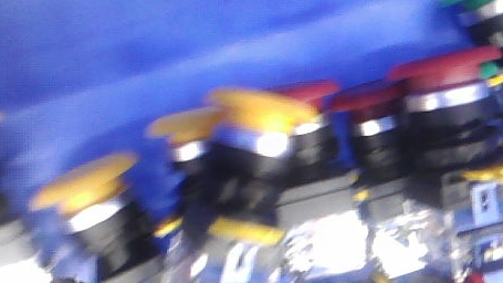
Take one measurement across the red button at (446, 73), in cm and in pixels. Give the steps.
Real size ≈ 1.1 cm
Opposite edges: (442, 54), (450, 86)
Size in the image = √((450 − 442)² + (86 − 54)²) = 33 px
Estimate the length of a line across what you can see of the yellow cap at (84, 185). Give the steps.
Real size ≈ 1.4 cm
Opposite edges: (77, 168), (93, 204)
Size in the image = √((93 − 77)² + (204 − 168)²) = 39 px
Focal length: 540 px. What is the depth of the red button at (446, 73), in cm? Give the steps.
Depth = focal length × real size ÷ size in the image = 540 × 1.1 ÷ 33 = 18.0 cm
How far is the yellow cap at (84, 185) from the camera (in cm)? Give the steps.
Depth = focal length × real size ÷ size in the image = 540 × 1.4 ÷ 39 = 19.4 cm
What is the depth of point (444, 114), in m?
0.191
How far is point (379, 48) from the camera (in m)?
0.241
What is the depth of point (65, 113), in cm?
22.0
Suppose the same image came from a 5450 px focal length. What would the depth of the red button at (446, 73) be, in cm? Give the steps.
Depth = focal length × real size ÷ size in the image = 5450 × 1.1 ÷ 33 = 181.7 cm
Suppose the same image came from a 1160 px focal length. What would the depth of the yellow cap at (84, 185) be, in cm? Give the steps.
Depth = focal length × real size ÷ size in the image = 1160 × 1.4 ÷ 39 = 41.6 cm
